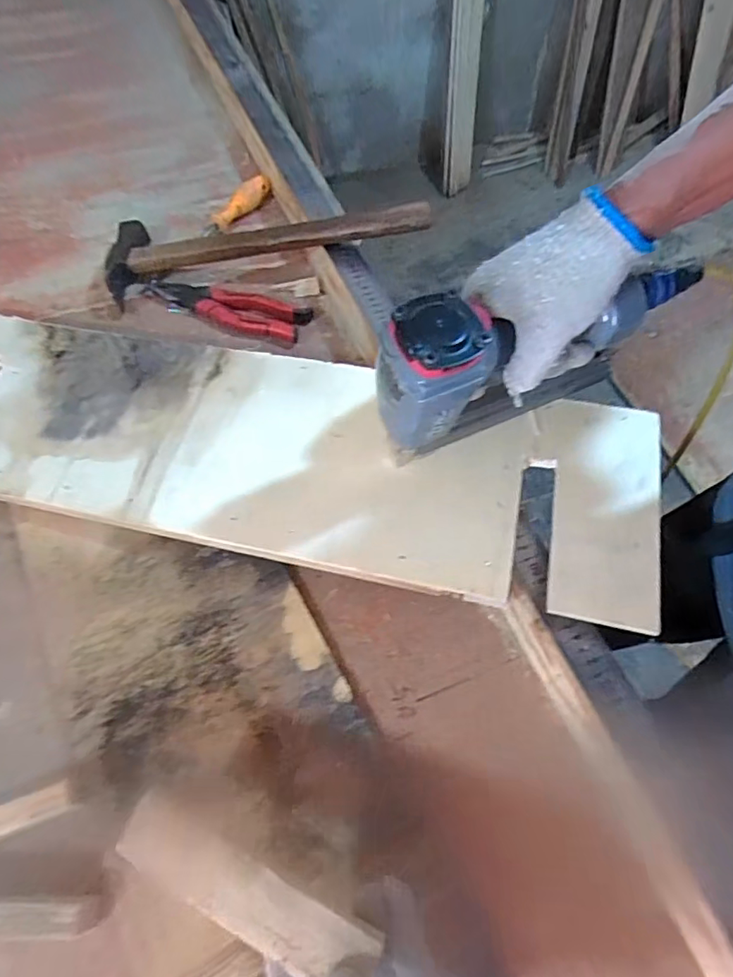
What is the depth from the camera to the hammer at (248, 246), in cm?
63.8
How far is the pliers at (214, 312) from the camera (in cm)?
64.5
